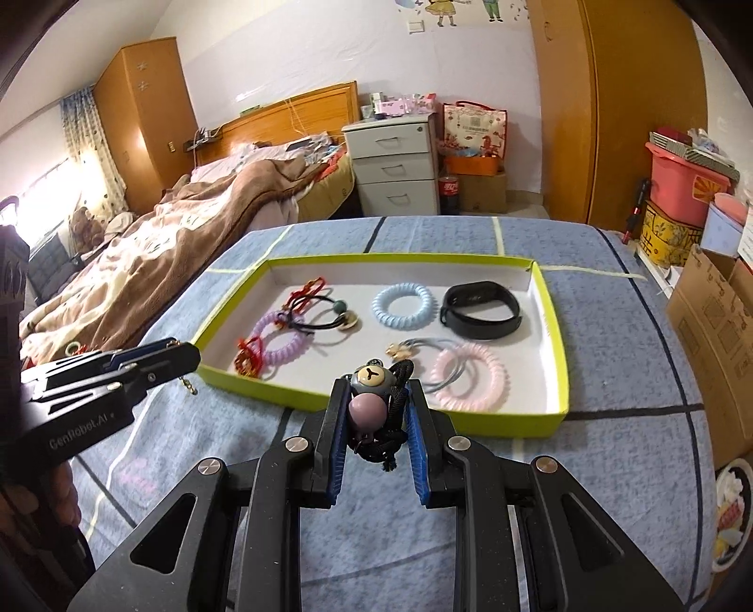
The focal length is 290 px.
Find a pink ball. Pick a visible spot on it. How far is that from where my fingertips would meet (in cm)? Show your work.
Where the fingertips would meet: at (376, 396), depth ~ 12.9 cm
Pink ball: at (367, 408), depth ~ 10.0 cm
Forward = object depth - fingertip depth = 10.0 - 12.9 = -2.9 cm
Right of the fingertips ~ -0.4 cm
Down from the fingertips ~ -0.3 cm
Total distance = sqrt(forward**2 + right**2 + down**2) = sqrt((-2.9)**2 + (-0.4)**2 + (-0.3)**2) = 2.9 cm
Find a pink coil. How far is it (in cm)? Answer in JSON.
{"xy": [471, 351], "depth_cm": 19.5}
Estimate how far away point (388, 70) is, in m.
1.218
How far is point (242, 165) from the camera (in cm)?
142.7
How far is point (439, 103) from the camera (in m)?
1.210
